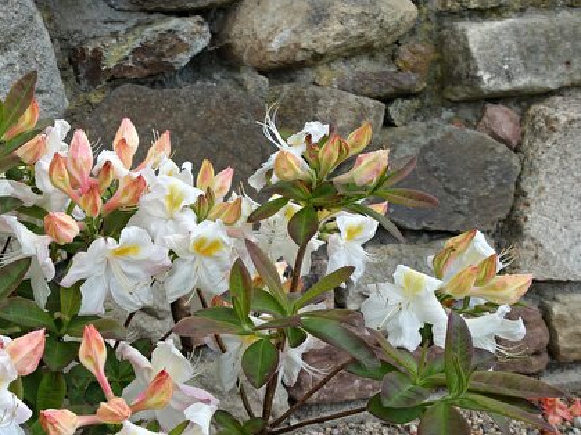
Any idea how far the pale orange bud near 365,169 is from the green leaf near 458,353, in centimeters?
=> 13.5 cm
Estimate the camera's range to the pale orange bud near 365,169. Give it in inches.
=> 36.0 in
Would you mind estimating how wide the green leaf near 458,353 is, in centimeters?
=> 1.7 cm
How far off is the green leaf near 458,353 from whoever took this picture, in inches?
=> 34.1 in
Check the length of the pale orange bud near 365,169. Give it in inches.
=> 1.5 in
